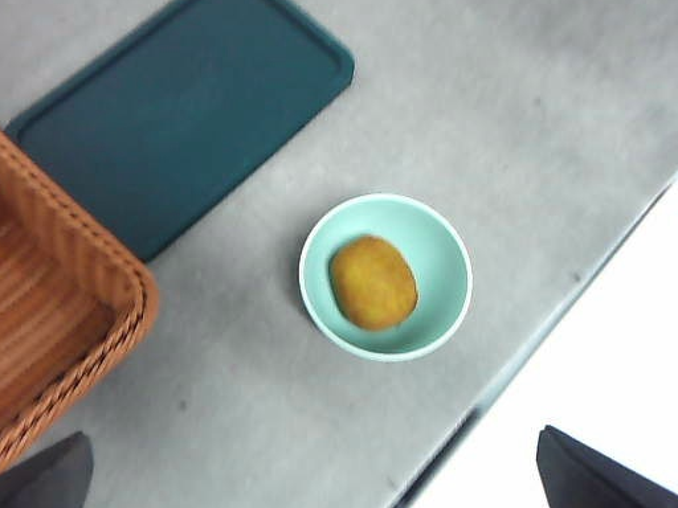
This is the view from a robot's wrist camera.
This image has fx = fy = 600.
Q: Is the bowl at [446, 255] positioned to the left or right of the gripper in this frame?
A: Right
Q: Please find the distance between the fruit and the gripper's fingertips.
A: 30.4 cm
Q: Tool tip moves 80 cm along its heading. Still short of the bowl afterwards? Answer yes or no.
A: No
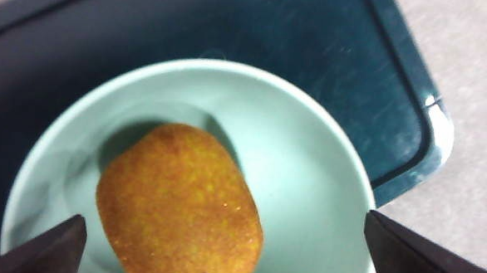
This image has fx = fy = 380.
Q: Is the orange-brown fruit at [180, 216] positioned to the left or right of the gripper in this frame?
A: Left
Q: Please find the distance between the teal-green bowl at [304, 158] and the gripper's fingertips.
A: 5.3 cm
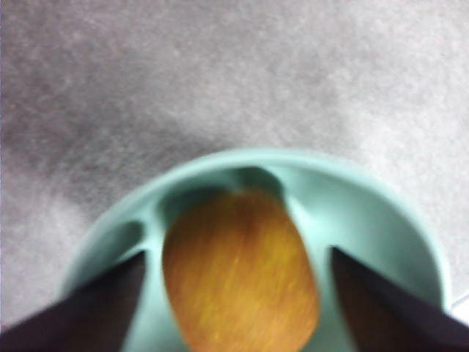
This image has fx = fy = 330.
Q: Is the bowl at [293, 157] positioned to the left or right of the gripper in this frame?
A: Right
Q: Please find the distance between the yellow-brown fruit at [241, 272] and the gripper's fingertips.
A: 2.2 cm
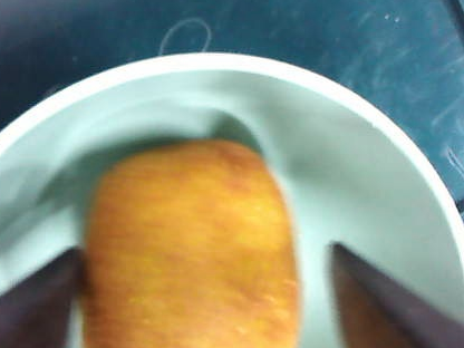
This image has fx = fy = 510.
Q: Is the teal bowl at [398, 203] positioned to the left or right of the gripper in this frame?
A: Right
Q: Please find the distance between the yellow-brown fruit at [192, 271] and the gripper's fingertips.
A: 0.8 cm
